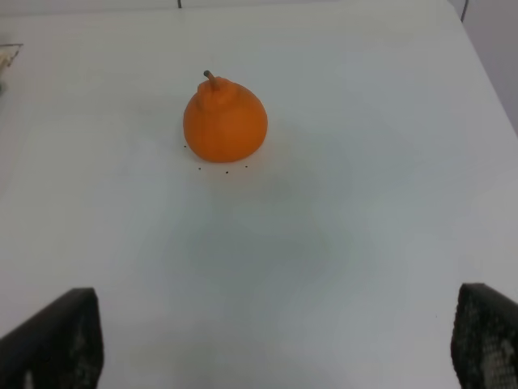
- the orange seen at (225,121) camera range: 46.3 cm
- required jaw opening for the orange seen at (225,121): 8.3 cm
